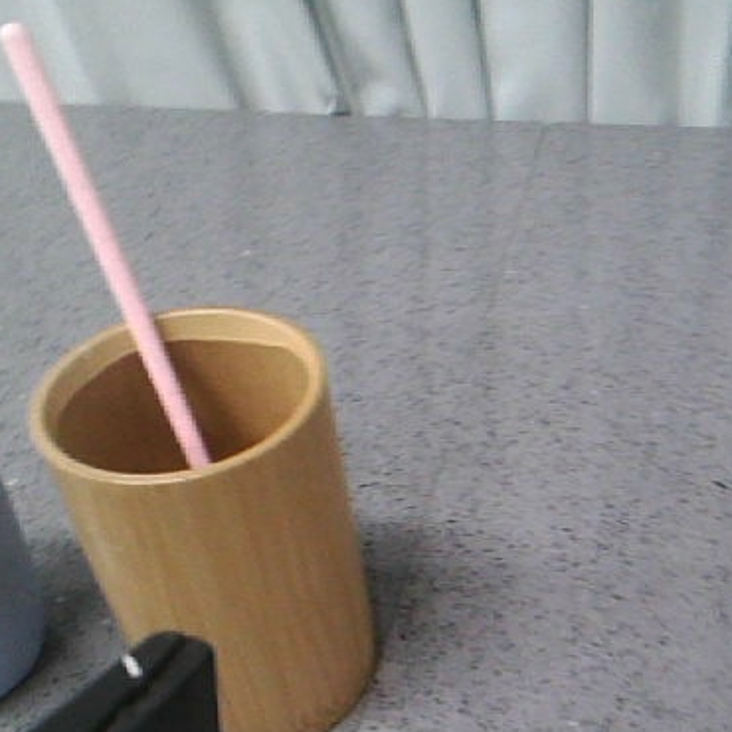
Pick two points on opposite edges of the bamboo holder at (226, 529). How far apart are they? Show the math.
Real span ≈ 7.6 cm
Edge pixels: (89, 560), (351, 508)
Span in pixels = sqrt((351 - 89)^2 + (560 - 508)^2) = 267 px
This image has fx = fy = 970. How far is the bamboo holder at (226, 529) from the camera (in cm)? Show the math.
Distance from the camera = focal length * real span / span in pixels = 970 * 7.6 / 267 = 27.6 cm
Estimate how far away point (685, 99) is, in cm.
68.7
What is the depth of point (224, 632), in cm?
28.8
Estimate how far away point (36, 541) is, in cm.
41.4
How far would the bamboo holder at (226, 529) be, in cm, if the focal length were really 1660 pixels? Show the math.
Distance from the camera = focal length * real span / span in pixels = 1660 * 7.6 / 267 = 47.3 cm
